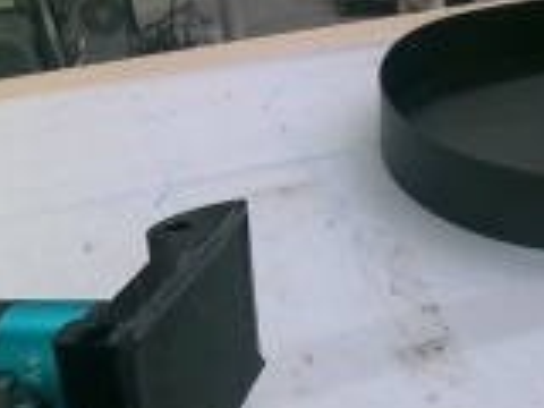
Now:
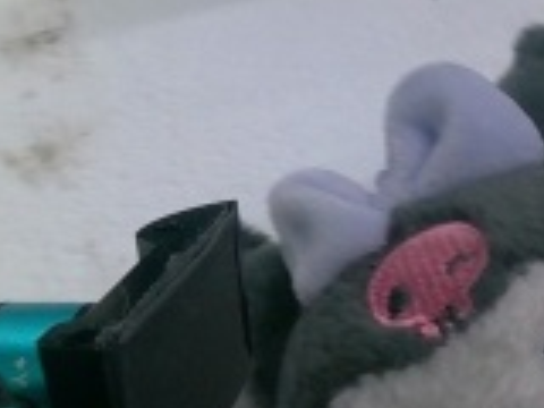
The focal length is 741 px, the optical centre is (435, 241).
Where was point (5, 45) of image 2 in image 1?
[400, 353]
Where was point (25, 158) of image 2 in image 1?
out of view
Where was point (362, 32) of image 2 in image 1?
out of view
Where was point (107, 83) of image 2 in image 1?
[497, 388]
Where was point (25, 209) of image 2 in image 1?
out of view
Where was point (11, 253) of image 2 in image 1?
out of view
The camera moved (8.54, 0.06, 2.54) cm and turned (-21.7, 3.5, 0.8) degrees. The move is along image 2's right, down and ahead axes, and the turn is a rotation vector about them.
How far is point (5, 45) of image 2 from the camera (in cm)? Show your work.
Match in image 1: (400, 353)
Lens distortion: small
Without the rotation = (400, 353) rotated by (21.7, -3.5, -0.8) degrees = (353, 69)
Shift in x = 353 - 5 = 348 px
Pixels from centre = 353 - 435 = -82 px
Depth = (focal length * move right - pixels from centre * move ahead) / shift = (741 * 8.54 - (-82) * 2.54) / 348 = (6328.14 - (-208.28)) / 348 = 6536.42 / 348 = 18.8 cm
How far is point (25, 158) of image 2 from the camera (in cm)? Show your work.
Match in image 1: out of view, so can't triangulate
Depth ~ 16.9 cm
